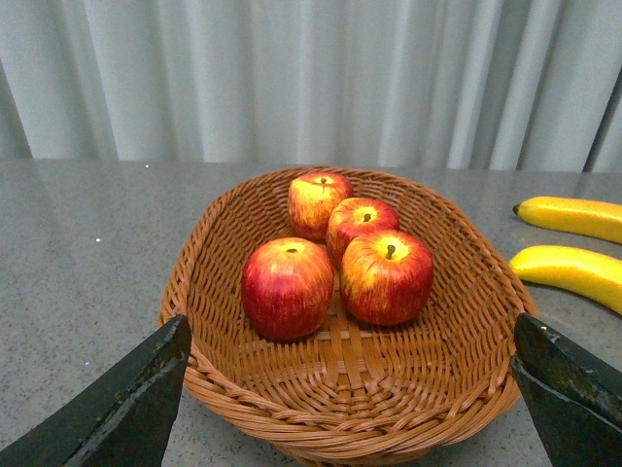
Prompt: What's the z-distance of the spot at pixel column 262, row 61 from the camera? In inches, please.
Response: That's 24.8 in.

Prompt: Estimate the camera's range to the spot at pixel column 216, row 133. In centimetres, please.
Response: 65.2 cm or so.

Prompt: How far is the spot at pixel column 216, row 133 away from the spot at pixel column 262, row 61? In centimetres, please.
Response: Straight line: 14.0 cm.

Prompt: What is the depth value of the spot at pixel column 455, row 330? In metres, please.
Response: I'd say 0.286 m.

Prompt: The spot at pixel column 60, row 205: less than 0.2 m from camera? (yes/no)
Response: no

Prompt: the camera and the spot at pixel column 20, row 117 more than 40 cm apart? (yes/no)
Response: yes

